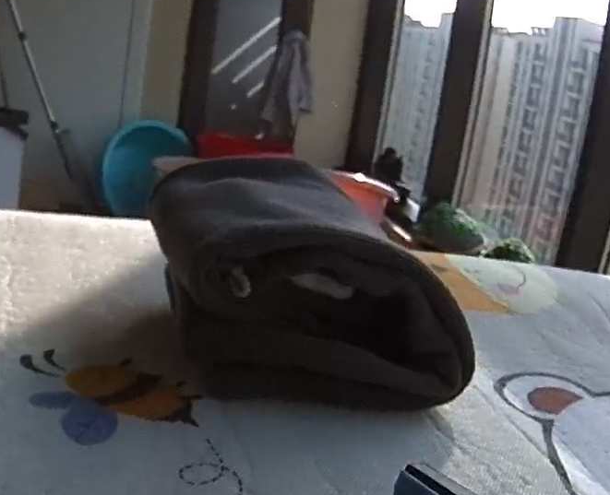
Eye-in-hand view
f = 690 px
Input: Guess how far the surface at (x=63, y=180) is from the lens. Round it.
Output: Around 7 feet.
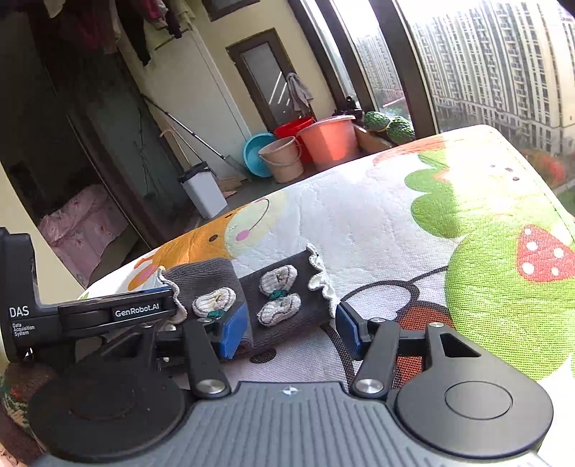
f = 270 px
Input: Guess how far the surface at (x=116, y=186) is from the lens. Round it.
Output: Around 4 feet.
